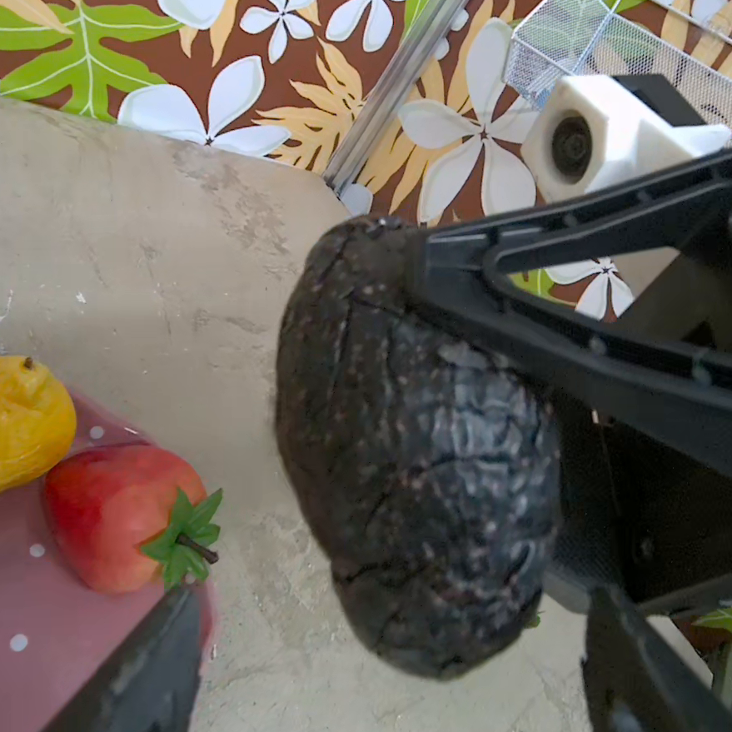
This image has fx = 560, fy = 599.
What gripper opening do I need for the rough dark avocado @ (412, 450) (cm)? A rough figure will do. around 5cm
